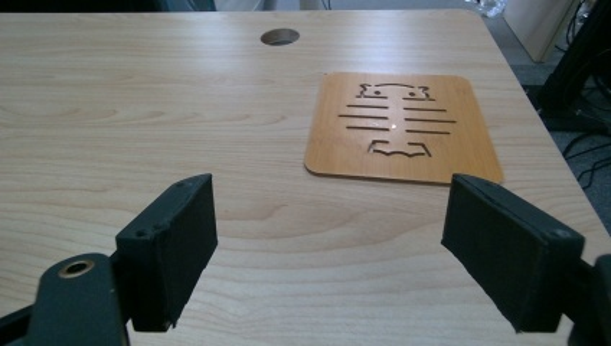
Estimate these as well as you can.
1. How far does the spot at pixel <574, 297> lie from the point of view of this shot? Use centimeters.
~5.9cm
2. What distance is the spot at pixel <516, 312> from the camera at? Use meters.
~0.067m
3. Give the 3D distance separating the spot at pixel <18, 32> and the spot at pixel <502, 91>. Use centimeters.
~63.8cm
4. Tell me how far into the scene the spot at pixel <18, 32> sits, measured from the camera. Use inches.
~18.0in
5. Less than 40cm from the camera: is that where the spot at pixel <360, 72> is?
Yes
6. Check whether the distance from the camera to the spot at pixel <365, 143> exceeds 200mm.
Yes
